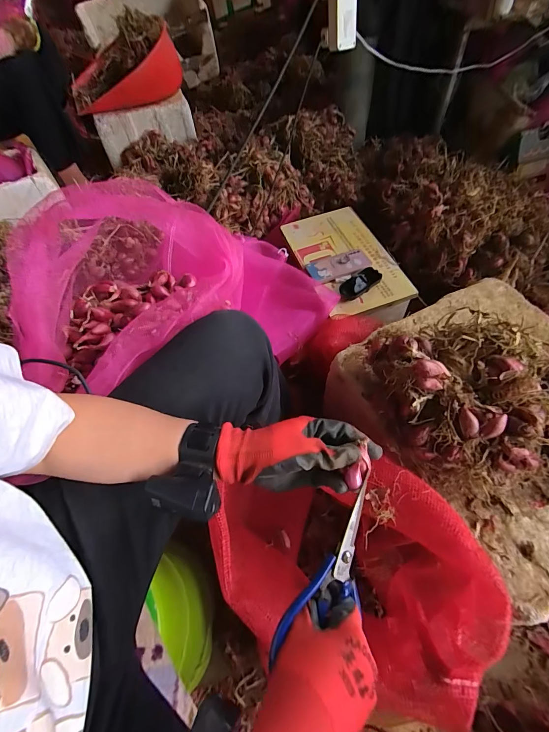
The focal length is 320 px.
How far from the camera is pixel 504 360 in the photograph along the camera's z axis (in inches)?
16.56

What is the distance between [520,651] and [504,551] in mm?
388

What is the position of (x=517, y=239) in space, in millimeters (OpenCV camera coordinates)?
(674, -350, 902)

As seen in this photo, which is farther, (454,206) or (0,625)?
(454,206)

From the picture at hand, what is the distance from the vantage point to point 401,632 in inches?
17.72

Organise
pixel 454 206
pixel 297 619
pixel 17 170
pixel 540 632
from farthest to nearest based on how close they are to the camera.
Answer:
pixel 17 170 > pixel 454 206 > pixel 540 632 > pixel 297 619

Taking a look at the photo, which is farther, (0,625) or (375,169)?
(375,169)

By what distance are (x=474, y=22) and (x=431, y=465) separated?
1411 millimetres

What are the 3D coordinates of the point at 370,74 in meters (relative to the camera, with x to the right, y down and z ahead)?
(0.331, -1.005, 1.120)

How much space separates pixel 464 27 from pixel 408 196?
61.7 centimetres

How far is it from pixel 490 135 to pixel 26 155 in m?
1.742

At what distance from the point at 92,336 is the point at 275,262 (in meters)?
0.475

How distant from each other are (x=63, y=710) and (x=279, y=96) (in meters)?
2.080

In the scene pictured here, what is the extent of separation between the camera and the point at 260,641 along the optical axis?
40.6cm

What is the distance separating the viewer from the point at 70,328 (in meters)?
0.533

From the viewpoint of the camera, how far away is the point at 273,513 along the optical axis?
59.3 cm

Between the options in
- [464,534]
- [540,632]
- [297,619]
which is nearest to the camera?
[297,619]

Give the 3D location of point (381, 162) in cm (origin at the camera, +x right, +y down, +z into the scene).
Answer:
(39.5, -75.2, 119.9)

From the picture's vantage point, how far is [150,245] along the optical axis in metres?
0.972

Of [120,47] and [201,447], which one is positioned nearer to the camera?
[201,447]

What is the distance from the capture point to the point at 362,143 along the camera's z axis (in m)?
1.330

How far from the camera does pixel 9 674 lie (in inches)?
7.86

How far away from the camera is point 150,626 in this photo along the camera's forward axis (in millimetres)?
430
